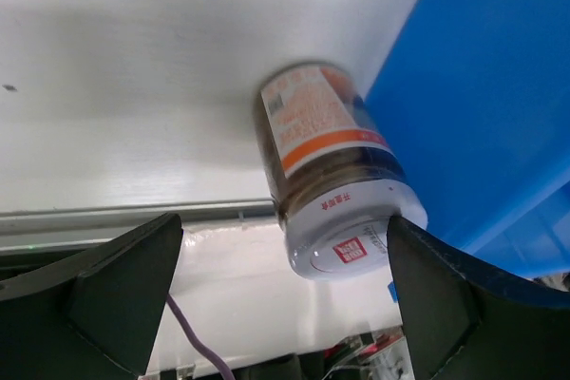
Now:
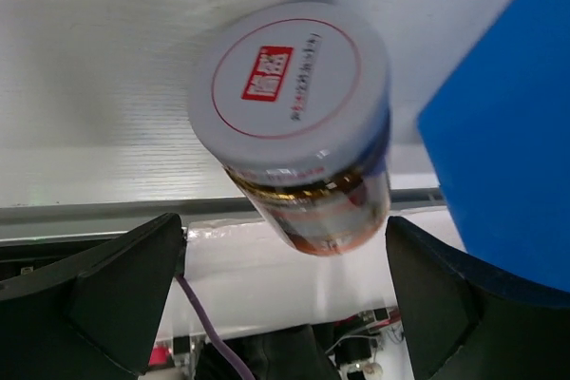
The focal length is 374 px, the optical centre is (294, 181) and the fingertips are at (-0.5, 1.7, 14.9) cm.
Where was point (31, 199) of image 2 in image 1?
[30, 204]
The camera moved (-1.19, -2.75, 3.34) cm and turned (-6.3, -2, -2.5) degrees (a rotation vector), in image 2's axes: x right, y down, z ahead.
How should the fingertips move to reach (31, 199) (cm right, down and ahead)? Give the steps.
Match in image 1: (30, 204)
Lens distortion: small
Without the rotation = (30, 204) rotated by (6.3, 2, 2.5) degrees = (49, 152)
Shift in y = 152 - 199 = -47 px
Pixels from centre = 152 - 181 = -29 px
Depth = (focal length * move down - pixels from centre * move ahead) / shift = (374 * (-2.75) - (-29) * 3.34) / (-47) = (-1028.5 - (-96.86)) / (-47) = -931.64 / (-47) = 19.8 cm
Right of the camera ≈ -14.1 cm
Down from the camera ≈ 1.0 cm
From the fingertips = (right, down, depth) - fingertips = (-14.1, 1.0, 19.8) - (-0.5, 1.7, 14.9) = (-13.6, -0.7, 4.9) cm
Between the fingers? no
